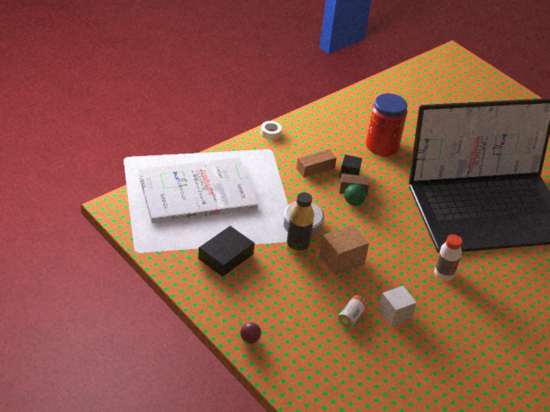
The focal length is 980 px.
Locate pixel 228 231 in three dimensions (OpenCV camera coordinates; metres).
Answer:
(-0.095, 0.052, 2.000)

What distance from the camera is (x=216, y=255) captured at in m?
1.95

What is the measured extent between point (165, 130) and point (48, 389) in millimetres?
1140

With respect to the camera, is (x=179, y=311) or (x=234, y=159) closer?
(x=179, y=311)

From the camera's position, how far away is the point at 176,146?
132.00 inches

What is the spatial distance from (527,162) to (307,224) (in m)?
0.59

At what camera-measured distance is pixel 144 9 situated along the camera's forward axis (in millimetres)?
3966

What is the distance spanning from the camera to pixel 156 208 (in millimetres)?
2061

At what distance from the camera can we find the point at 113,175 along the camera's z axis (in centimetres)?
321.6

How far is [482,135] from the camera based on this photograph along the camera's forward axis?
2162mm

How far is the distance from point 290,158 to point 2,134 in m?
1.45

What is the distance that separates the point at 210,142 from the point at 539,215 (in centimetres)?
148.8

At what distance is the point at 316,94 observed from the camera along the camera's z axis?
364.0cm

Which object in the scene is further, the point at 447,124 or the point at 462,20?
the point at 462,20

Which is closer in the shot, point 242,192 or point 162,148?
point 242,192

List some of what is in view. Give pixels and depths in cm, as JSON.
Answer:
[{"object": "block", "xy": [353, 180], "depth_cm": 214.9}]

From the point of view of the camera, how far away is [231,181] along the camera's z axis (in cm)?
214.2

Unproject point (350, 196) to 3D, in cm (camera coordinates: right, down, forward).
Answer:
(16.2, -1.9, 211.3)
